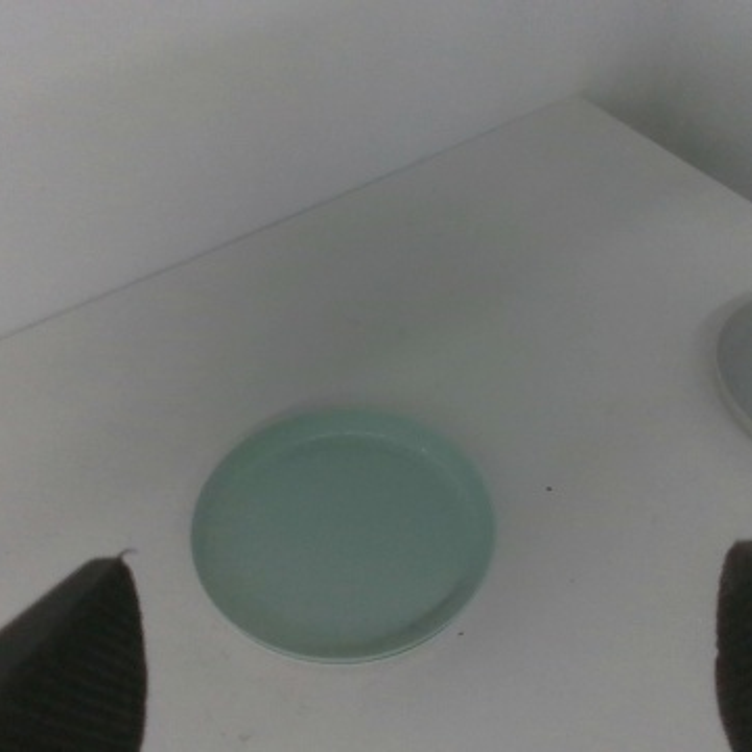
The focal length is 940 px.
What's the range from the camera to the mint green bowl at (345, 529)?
Roughly 59.1 centimetres.
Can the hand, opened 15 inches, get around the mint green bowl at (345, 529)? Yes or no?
Yes.
